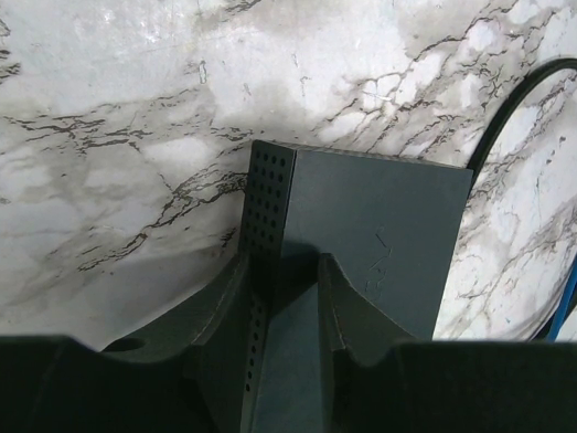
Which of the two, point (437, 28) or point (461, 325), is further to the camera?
point (461, 325)

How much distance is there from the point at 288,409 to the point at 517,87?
20.7 centimetres

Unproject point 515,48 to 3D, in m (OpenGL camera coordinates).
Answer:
(0.122, 0.091, -0.225)

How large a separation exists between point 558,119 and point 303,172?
0.23m

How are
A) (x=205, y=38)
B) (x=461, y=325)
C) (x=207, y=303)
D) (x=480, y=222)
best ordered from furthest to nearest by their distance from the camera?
1. (x=461, y=325)
2. (x=480, y=222)
3. (x=205, y=38)
4. (x=207, y=303)

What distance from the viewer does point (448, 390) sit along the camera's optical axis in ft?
0.10

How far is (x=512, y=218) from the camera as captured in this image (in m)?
0.28

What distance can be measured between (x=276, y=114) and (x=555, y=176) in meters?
0.24

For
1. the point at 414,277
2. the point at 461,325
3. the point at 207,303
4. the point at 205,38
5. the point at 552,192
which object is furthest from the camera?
the point at 552,192

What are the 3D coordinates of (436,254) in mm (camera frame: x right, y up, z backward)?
(65, -17, -189)

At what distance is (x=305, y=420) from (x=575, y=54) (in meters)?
0.27

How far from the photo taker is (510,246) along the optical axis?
0.929ft

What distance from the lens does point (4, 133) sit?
10.9 centimetres

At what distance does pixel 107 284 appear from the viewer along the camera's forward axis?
13.5 centimetres

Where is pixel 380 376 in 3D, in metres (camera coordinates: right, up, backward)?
(0.009, -0.016, -0.042)

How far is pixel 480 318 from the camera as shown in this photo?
287 millimetres

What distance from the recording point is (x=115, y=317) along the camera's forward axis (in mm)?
139

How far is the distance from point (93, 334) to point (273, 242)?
2.48 inches

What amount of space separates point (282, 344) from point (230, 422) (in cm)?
5.0

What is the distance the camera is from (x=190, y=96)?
13.3cm

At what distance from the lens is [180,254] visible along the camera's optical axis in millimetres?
147

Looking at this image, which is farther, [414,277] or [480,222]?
[480,222]

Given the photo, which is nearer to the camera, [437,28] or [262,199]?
[262,199]
